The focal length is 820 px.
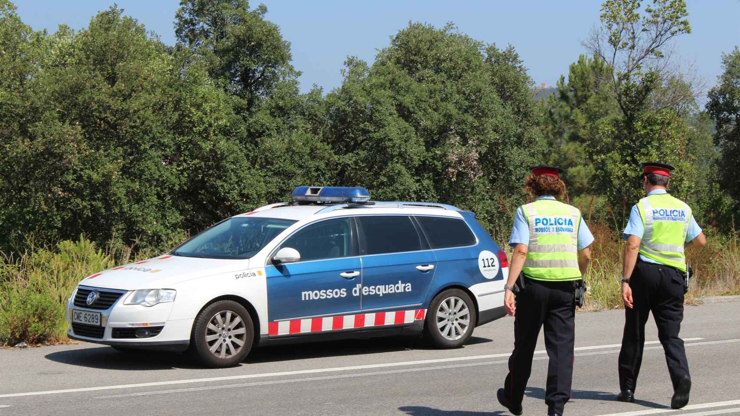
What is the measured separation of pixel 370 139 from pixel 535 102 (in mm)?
19168

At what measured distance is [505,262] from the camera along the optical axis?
9781 millimetres

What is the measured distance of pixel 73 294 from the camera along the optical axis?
8.25 m

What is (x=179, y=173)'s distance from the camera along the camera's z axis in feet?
120

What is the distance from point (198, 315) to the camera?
25.4ft

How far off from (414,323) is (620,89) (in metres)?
27.6

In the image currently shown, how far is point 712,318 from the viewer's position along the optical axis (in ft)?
38.7

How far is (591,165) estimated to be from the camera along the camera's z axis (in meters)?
61.6

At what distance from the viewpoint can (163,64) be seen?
117ft

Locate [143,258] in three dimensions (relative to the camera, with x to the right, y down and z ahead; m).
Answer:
(-3.55, 0.80, 12.91)

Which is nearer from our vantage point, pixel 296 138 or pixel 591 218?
pixel 591 218

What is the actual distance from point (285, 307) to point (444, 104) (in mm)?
39990

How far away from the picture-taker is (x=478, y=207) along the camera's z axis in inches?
1854

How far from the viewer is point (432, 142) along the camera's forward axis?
47.3 metres

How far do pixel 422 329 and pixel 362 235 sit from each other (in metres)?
1.26

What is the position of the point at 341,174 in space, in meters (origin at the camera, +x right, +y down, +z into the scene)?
(-1.52, -1.75, 43.50)

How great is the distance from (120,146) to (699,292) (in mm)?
25436

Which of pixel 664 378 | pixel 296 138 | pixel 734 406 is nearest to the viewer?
pixel 734 406

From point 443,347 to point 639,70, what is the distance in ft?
89.8

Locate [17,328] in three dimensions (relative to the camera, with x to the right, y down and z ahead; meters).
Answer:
(-3.87, 1.32, 9.05)

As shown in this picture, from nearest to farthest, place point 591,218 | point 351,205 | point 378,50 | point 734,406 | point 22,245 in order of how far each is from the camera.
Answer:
1. point 734,406
2. point 351,205
3. point 591,218
4. point 22,245
5. point 378,50

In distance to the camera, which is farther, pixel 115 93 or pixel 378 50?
pixel 378 50

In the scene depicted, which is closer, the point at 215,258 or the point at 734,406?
the point at 734,406
